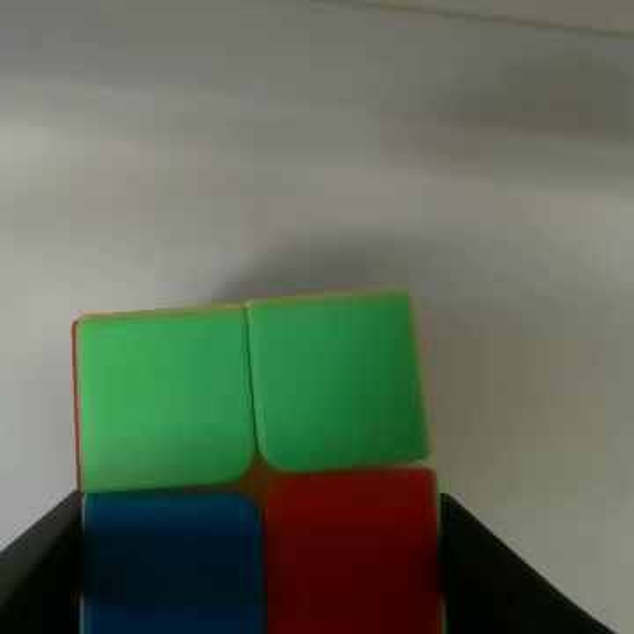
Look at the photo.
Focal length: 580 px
**How much jaw opening does the small cube near (331, 342) require?**
around 0.9 inches

